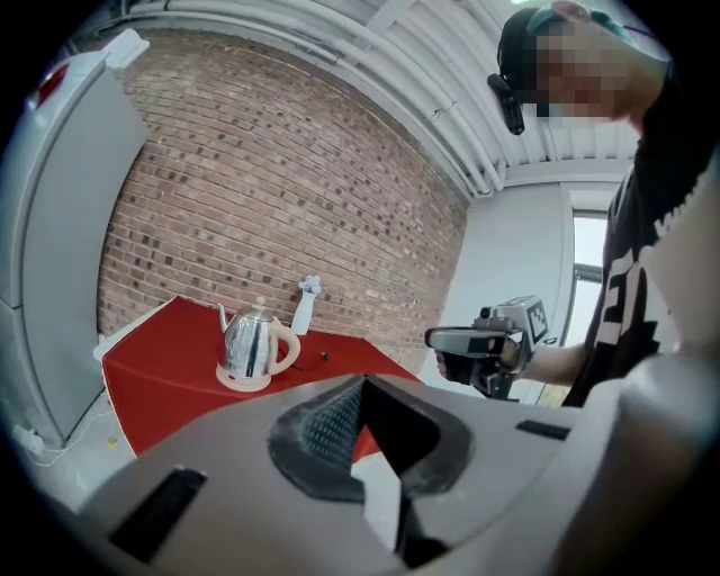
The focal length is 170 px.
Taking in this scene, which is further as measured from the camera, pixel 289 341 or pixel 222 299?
pixel 222 299

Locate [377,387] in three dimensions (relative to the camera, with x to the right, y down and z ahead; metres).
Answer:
(0.010, 0.061, 0.094)

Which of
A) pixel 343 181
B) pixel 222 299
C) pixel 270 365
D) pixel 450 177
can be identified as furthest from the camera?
pixel 450 177

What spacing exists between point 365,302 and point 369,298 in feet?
0.147

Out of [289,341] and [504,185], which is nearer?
[289,341]

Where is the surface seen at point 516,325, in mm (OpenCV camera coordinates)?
(220, 54, 187)

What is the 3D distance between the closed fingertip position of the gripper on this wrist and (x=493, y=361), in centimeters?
21.6

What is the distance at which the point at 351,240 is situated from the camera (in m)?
1.091

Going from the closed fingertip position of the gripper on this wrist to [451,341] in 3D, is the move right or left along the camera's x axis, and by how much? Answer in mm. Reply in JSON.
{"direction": "right", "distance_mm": 105}

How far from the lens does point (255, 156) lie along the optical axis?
70.6cm

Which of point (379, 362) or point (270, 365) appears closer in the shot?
point (270, 365)

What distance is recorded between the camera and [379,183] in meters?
1.129

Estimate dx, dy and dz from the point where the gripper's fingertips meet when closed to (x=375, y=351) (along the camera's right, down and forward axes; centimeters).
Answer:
(8.4, 35.8, 93.9)

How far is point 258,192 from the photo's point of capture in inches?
29.91

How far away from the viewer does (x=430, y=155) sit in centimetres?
136.7

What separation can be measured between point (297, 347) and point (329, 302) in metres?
0.661

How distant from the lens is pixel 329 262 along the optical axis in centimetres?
103.9

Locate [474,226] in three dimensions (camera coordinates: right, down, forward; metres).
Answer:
(1.349, -0.730, 1.739)

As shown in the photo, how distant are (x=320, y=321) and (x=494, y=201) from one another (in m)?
2.283

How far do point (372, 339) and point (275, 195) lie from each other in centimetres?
119.8

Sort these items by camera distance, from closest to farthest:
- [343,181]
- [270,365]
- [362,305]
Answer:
[270,365], [343,181], [362,305]

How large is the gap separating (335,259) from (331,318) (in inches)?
15.50

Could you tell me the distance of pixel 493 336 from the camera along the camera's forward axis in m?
0.183

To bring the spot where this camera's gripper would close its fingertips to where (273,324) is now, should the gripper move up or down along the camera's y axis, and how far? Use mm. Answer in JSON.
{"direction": "down", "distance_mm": 44}

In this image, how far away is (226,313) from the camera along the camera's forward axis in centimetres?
75.9

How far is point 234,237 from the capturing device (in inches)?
29.27

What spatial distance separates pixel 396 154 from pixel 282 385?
5.407ft
